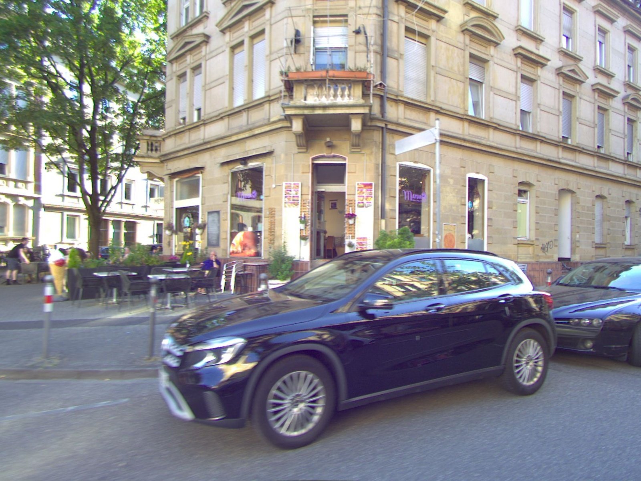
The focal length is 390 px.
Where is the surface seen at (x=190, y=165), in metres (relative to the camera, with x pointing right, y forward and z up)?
(-4.64, 13.98, 2.55)

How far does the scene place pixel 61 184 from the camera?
28.5m

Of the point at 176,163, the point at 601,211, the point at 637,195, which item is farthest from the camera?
the point at 637,195

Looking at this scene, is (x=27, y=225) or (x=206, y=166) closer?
(x=206, y=166)

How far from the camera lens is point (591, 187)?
17631 mm

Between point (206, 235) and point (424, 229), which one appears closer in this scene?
point (424, 229)

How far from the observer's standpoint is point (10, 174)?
2528 centimetres

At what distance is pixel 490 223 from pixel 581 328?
8.96m

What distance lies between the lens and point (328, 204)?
1694cm

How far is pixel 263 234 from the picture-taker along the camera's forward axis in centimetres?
1158

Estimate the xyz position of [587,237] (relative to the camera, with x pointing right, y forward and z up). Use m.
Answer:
(11.66, 17.37, 0.13)

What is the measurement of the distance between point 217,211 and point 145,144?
561 centimetres

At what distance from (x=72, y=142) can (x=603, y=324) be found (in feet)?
70.7

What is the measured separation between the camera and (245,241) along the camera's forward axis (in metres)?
12.2

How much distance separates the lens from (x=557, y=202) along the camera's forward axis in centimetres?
1724

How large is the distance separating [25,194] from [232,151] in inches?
857

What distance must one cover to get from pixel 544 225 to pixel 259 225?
11.2m

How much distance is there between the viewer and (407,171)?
1446cm

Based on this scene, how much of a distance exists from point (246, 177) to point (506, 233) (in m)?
9.56

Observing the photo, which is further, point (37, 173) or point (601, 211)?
point (37, 173)

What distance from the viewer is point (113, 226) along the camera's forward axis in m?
32.7

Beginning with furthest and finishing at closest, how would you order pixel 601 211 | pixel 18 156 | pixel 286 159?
1. pixel 18 156
2. pixel 601 211
3. pixel 286 159

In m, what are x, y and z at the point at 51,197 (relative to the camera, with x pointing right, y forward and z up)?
(-19.11, 27.79, 2.91)
